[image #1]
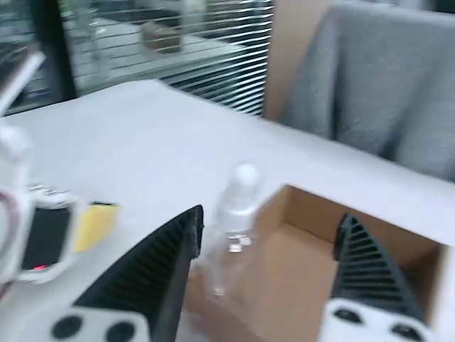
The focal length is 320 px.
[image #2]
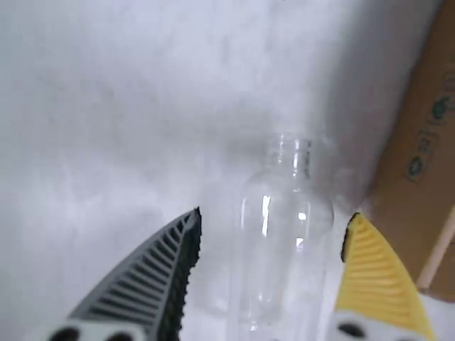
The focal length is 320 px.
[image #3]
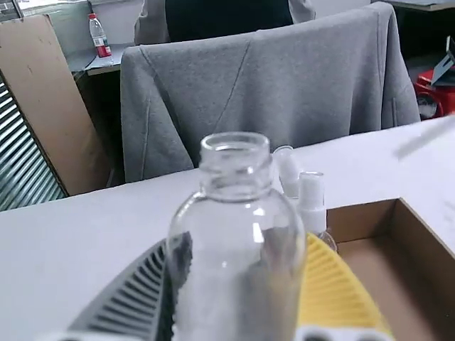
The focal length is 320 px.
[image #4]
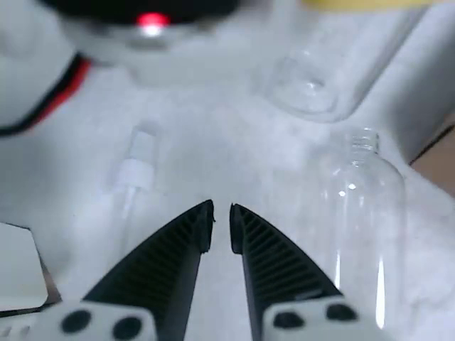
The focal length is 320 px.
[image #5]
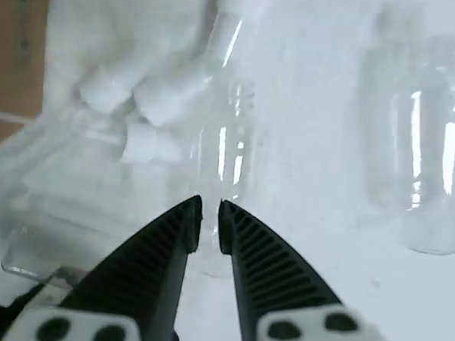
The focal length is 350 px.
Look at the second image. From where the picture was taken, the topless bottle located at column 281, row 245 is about 16.2 centimetres away.
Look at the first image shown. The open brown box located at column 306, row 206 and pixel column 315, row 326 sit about 12.1 centimetres from each other.
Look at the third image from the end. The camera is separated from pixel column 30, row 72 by 96.9 centimetres.
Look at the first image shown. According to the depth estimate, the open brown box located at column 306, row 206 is 34.4 centimetres from the camera.
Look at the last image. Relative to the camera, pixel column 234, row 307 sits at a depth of 26.9 centimetres.
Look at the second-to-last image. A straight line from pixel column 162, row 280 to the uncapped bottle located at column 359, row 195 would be 14.8 centimetres long.
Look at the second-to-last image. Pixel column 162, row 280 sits 9.0 centimetres from the camera.
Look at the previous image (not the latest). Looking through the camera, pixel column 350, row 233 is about 19.2 centimetres away.
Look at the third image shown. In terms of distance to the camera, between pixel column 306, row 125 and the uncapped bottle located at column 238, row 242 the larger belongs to pixel column 306, row 125.
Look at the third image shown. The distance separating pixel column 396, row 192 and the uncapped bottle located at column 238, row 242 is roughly 39.0 centimetres.
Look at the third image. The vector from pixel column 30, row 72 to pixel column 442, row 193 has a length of 108.7 centimetres.
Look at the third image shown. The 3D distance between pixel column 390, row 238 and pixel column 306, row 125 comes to 26.9 centimetres.
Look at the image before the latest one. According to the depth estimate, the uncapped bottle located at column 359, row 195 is 20.0 centimetres from the camera.
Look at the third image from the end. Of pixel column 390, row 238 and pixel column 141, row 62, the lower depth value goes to pixel column 390, row 238.
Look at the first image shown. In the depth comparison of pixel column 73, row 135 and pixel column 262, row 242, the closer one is pixel column 262, row 242.
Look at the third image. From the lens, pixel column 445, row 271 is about 29.7 centimetres away.
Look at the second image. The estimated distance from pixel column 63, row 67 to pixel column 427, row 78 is 15.2 centimetres.
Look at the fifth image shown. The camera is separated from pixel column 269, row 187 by 21.7 centimetres.
